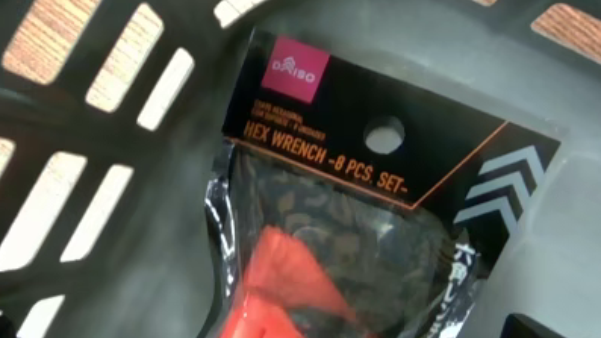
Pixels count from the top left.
Q: Where along the depth axis is the spot at pixel (471, 266), counting from the camera?
A. 5.3 in B. 2.0 in C. 3.3 in D. 8.5 in
A: A
Q: Work out how far the spot at pixel (559, 188) is from the camera's viewpoint.
A. 5.7 in B. 10.0 in
A: A
Q: Give the 3D distance separating the spot at pixel (588, 331) and the spot at pixel (597, 53).
A. 0.9 in B. 5.5 in C. 1.6 in D. 3.0 in
A: D
Q: What's the depth of the spot at pixel (315, 320) in this frame?
A. 5.0 in B. 2.9 in
A: A
Q: Give the 3D distance separating the spot at pixel (471, 266) and the spot at pixel (521, 99).
A. 6.1 in B. 1.9 in C. 1.1 in D. 3.5 in
A: B
Q: depth of the spot at pixel (588, 331)
A. 10.5 in B. 3.1 in C. 5.7 in D. 1.7 in
A: C
Q: Tell me the distance from the camera to the spot at pixel (521, 99).
A. 3.4 in B. 9.3 in C. 5.7 in
A: C
Q: I need to know: is the spot at pixel (87, 272) over 8 in from the camera?
A. Yes B. No
A: B
